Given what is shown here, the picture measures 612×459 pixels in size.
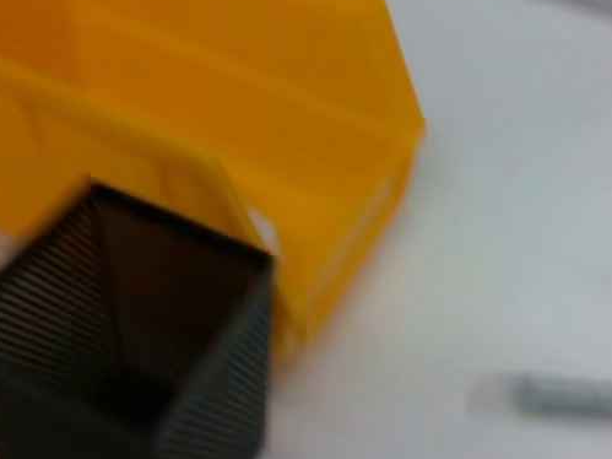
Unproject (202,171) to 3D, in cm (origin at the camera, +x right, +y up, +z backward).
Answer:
(-3.6, 2.0, -25.9)

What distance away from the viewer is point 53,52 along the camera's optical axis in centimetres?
41.4

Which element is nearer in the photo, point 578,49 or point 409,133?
point 409,133

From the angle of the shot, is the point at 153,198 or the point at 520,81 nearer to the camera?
the point at 153,198

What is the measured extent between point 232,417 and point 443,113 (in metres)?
0.32

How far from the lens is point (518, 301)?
387mm

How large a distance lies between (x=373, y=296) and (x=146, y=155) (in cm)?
15.5

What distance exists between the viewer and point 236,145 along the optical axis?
428 millimetres

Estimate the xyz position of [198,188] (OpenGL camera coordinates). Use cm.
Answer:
(-3.9, 1.5, -26.7)

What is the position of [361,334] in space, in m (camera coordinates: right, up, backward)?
(0.027, -0.051, -0.362)

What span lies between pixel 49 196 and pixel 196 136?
125 millimetres

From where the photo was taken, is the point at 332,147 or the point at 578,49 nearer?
the point at 332,147

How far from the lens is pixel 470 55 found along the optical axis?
1.848ft

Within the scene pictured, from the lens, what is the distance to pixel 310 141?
0.40 meters

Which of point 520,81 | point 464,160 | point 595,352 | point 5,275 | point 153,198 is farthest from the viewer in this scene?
point 520,81

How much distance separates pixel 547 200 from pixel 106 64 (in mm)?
273

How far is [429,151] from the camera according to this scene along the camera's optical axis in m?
0.47

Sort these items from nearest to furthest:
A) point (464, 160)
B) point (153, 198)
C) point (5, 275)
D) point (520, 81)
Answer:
point (5, 275), point (153, 198), point (464, 160), point (520, 81)

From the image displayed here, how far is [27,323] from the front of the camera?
247mm

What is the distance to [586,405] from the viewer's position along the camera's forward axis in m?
0.33

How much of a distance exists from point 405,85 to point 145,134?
14.5cm

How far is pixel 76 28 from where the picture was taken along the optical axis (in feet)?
1.39

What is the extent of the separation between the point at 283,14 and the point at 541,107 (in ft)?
0.77
